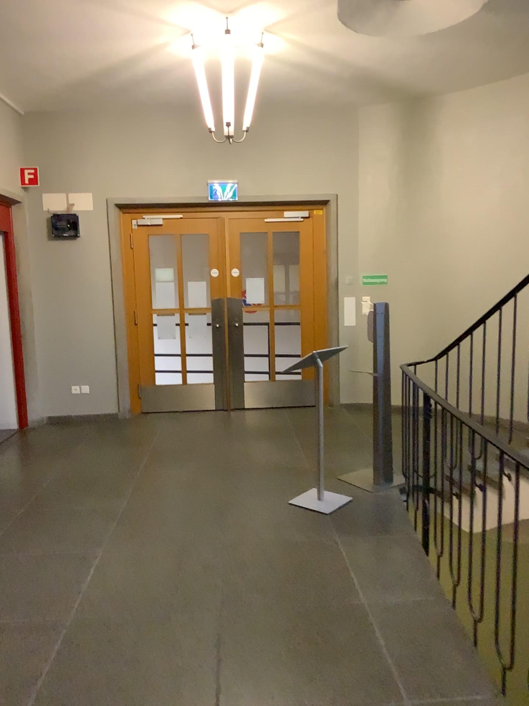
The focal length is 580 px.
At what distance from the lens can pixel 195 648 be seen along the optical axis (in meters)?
2.45

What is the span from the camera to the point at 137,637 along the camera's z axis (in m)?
2.52

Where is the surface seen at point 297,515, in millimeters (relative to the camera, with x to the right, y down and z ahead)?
(222, 1106, 3789)

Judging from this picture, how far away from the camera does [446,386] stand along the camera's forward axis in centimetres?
400

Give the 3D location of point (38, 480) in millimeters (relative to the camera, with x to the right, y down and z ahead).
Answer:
(-1757, 1051, 4562)

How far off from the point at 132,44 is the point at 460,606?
4277mm

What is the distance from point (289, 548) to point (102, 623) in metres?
1.12

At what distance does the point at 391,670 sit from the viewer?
228cm

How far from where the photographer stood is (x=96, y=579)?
9.91ft

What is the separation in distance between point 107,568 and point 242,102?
3.33 m

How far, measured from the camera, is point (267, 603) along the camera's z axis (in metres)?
2.77

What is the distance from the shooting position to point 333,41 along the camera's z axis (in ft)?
14.4

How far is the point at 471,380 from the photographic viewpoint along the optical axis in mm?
3672

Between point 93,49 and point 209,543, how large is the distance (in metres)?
3.69

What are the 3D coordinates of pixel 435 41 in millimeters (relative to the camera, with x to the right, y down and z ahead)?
(1296, -2287, 4398)

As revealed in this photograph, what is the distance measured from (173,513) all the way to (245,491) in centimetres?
60

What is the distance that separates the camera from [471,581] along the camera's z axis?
2.68 m

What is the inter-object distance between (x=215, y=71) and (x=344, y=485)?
3.21 meters
